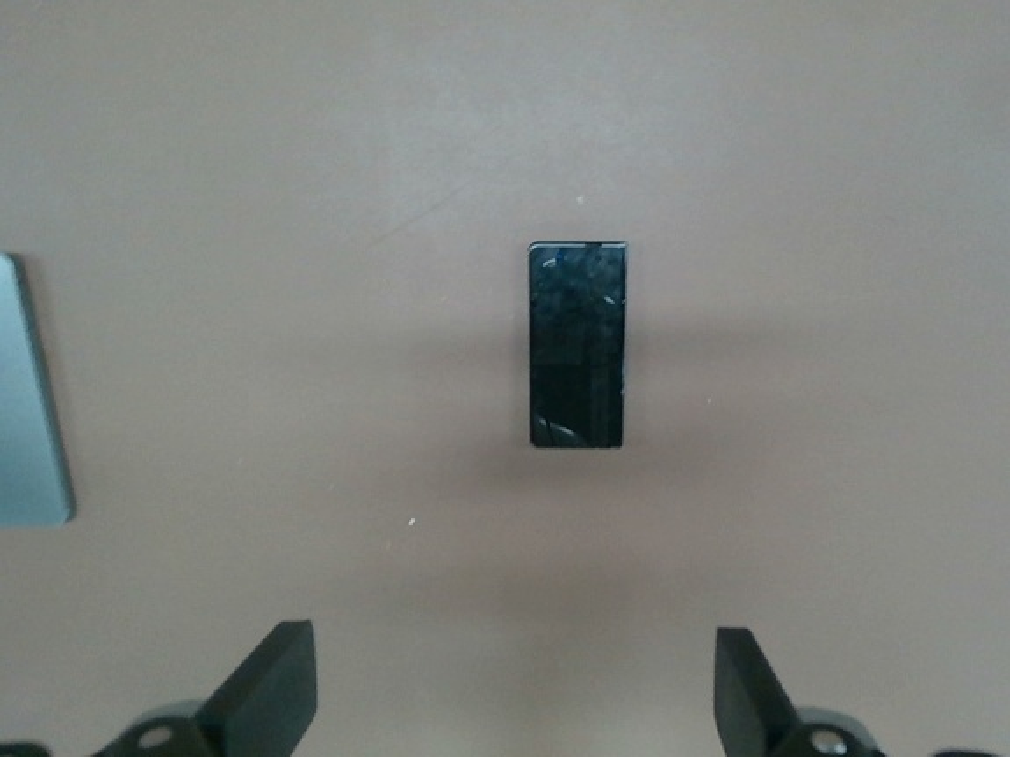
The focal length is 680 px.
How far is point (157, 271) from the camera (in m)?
0.50
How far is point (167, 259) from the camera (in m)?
0.50
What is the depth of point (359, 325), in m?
0.51
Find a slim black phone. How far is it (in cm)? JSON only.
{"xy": [575, 276], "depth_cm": 49.8}
